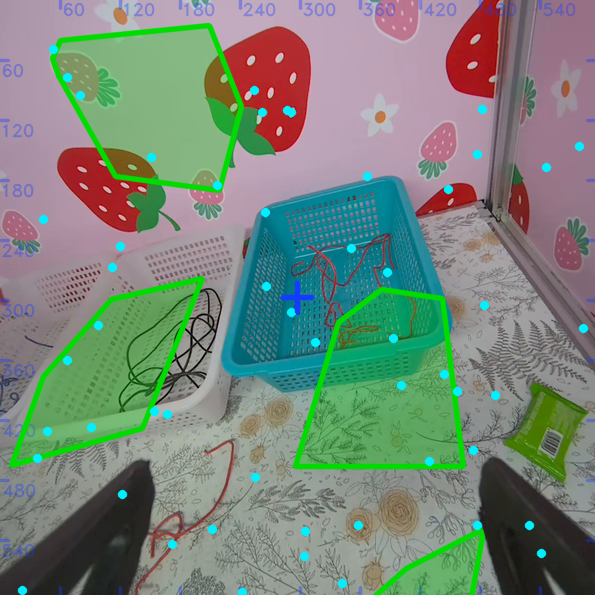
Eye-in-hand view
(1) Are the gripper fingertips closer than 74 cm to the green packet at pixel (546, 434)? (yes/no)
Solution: yes
